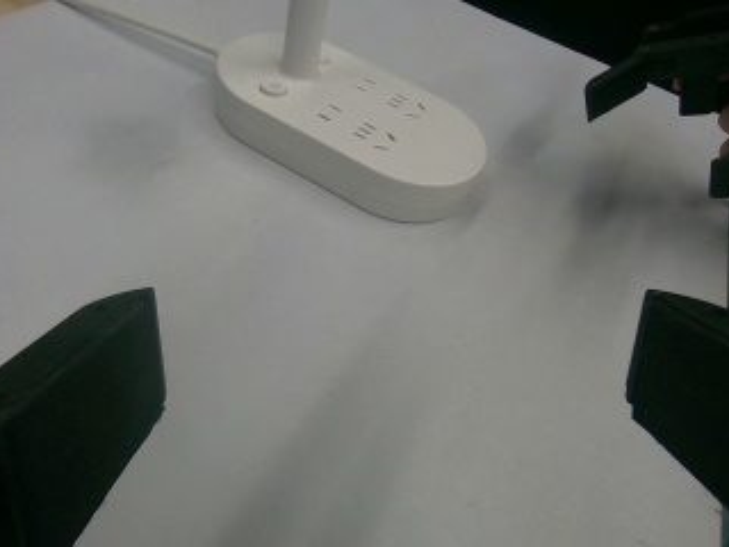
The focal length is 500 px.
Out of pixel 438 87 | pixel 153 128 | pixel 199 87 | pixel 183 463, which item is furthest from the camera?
pixel 438 87

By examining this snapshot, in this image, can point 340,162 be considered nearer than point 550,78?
Yes

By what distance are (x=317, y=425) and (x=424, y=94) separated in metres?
0.226

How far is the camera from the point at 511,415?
229mm

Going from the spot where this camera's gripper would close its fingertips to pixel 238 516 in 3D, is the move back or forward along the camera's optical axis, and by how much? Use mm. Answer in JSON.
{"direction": "forward", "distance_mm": 64}

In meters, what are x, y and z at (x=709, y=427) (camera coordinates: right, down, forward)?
(0.052, 0.023, 0.075)

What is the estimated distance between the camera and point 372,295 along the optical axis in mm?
253

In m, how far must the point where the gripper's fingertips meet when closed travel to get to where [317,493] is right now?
0.111

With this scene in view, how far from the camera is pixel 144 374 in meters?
0.080

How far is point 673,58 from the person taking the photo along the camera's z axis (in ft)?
0.963

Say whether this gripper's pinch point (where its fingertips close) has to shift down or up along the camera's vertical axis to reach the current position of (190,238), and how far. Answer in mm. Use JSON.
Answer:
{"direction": "up", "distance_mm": 25}

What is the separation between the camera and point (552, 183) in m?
0.350

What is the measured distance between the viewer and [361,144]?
0.278 meters

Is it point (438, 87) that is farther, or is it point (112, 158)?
point (438, 87)

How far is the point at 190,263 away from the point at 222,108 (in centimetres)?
11.2

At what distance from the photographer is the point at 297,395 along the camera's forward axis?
21.1cm

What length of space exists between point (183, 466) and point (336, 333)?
0.087 m

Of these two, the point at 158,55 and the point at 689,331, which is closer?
the point at 689,331

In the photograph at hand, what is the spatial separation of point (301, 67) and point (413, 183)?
0.104 metres

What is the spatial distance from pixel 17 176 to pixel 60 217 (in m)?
0.038

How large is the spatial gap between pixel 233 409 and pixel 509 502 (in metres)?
0.120

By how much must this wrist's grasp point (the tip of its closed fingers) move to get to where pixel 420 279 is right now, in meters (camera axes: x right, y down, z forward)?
(0.024, -0.004, 0.154)

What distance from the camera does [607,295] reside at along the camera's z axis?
293 mm

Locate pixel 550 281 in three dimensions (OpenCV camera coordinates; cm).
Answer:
(10.7, 0.5, 28.9)

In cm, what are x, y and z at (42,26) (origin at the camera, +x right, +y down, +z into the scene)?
(-22.3, -17.1, 33.3)

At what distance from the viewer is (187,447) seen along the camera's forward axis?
18.8 cm

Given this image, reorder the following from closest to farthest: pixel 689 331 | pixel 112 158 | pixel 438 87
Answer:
pixel 689 331 < pixel 112 158 < pixel 438 87
